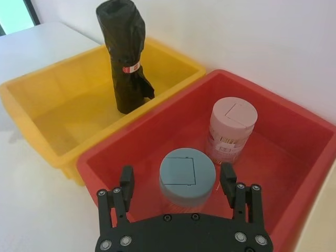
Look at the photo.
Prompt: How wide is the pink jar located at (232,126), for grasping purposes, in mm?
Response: 46 millimeters

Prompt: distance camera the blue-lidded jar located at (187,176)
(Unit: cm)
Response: 17.4 centimeters

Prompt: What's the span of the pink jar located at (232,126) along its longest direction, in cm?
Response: 8.4 centimeters

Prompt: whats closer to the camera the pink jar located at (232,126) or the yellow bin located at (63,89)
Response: the pink jar

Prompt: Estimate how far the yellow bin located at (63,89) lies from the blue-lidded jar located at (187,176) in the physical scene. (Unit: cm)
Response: 27.2 centimeters

